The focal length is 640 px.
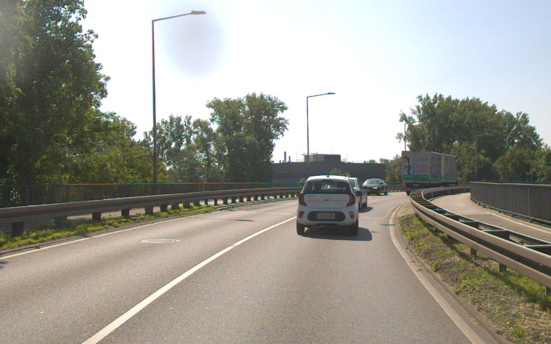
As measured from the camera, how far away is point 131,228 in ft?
56.3

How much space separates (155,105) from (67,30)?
9094mm

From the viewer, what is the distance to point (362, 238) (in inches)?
594

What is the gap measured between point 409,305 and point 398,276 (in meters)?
1.99

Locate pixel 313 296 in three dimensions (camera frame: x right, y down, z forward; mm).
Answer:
(470, 1461, 7837)

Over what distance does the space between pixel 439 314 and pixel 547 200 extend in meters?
9.98

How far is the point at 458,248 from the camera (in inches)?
429

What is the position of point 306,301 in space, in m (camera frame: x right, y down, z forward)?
(0.37, 1.45, 7.48)

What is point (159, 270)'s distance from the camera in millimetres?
9867

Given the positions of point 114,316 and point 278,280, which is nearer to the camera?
point 114,316

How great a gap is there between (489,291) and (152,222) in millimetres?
13569

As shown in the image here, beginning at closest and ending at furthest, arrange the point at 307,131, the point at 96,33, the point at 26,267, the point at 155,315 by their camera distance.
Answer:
the point at 155,315
the point at 26,267
the point at 96,33
the point at 307,131

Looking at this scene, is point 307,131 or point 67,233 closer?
point 67,233

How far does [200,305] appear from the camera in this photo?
7252 millimetres

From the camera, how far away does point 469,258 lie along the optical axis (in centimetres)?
969

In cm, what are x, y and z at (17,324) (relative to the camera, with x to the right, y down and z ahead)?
(-246, 139, 623)

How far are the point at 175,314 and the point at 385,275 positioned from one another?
12.6ft

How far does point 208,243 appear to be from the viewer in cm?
1363

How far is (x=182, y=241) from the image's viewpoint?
13902 mm

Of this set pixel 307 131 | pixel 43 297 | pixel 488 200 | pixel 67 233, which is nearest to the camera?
pixel 43 297

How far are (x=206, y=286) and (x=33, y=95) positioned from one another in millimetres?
13639

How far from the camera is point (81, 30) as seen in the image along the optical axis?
2291 cm
